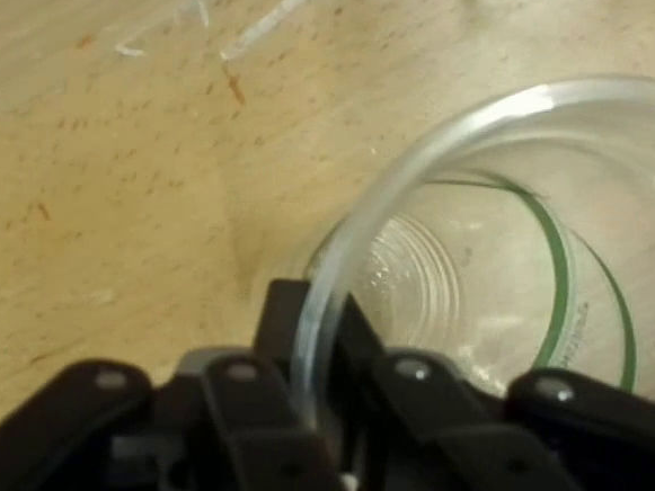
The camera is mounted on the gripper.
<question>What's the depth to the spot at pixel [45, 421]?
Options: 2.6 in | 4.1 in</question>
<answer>4.1 in</answer>
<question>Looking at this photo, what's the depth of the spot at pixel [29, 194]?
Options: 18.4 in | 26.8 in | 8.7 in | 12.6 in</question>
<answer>8.7 in</answer>
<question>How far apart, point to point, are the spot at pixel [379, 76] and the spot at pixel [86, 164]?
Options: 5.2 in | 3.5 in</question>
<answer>3.5 in</answer>
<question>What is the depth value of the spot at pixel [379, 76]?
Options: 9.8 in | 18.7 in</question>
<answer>9.8 in</answer>
